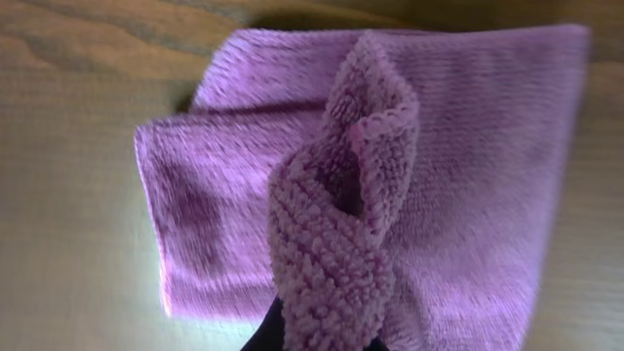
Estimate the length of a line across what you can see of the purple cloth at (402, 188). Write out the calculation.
Physical size ~ 18.2 cm
Edges: (144, 188), (559, 188)
Size in the image = 559 - 144 = 415 px
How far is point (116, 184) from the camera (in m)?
0.151
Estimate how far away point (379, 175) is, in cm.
10.5
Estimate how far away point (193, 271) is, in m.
0.145
